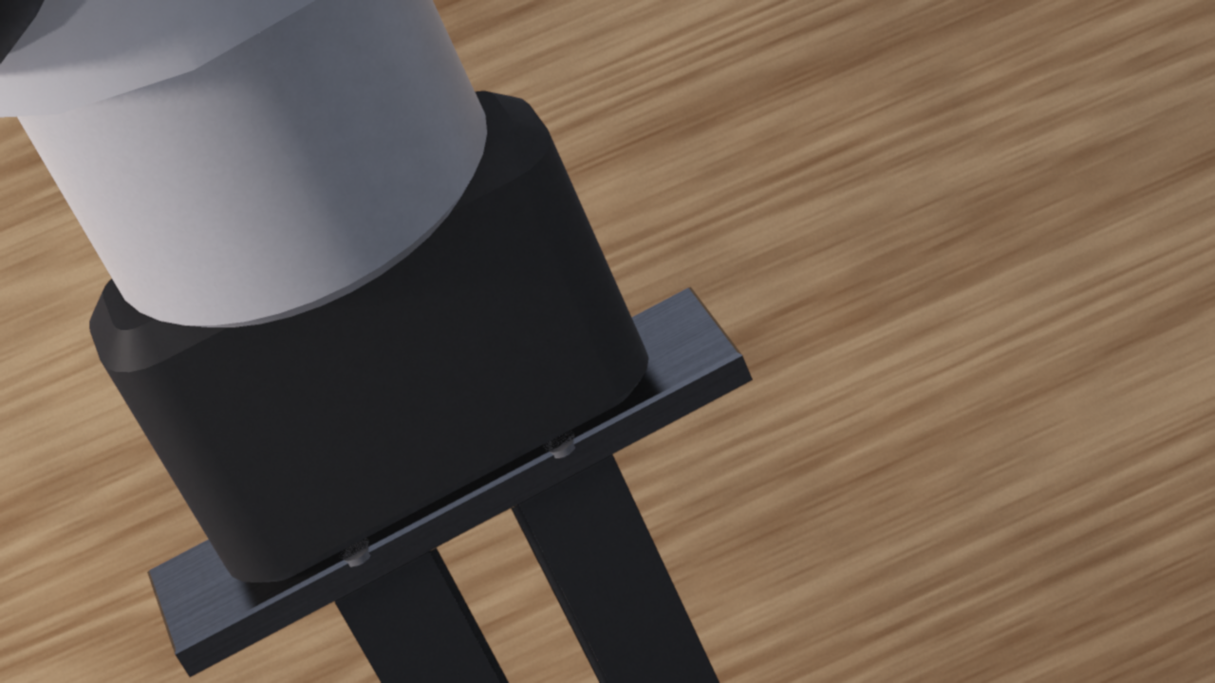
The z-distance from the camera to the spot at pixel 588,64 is 78.8 cm.
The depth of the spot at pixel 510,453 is 38.8 cm.
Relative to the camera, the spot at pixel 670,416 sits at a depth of 39.6 cm.
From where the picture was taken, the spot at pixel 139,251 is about 34.6 cm away.
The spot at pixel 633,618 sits 41.5 cm from the camera.
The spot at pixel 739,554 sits 74.6 cm from the camera.
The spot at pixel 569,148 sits 78.0 cm from the camera.
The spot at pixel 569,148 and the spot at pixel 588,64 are 2.7 cm apart.
